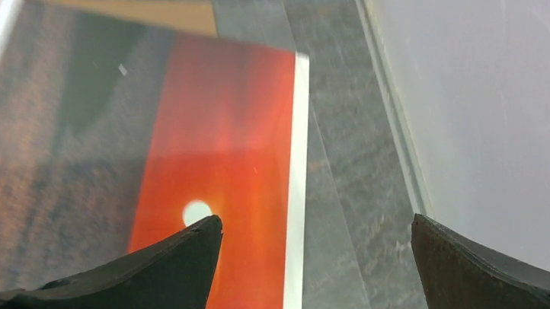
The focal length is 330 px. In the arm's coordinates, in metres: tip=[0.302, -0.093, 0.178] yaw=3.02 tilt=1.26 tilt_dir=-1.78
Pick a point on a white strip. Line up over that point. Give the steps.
White strip: at (293, 277)
Spot straight below the gripper: (268, 264)
Gap right in the picture ≈ 0.023 m
Gap up in the picture ≈ -0.010 m
Picture right, in the arm's axes = (cos(yaw), sin(yaw)) = (cos(3.02), sin(3.02)) = (-0.993, 0.121)
Picture up, in the arm's axes = (-sin(yaw), cos(yaw)) = (-0.121, -0.993)
Move = gap right × picture right + gap up × picture up = 0.023 × (-0.993, 0.121) + (-0.010) × (-0.121, -0.993) = (-0.022, 0.013) m
New position = tip + move = (0.302, -0.093) + (-0.022, 0.013) = (0.280, -0.080) m
Length of the move = √((-0.022)² + 0.013²) = 0.026 m
Lined up before the move (within 0.02 m)? 0.026 ≥ 0.02, so no
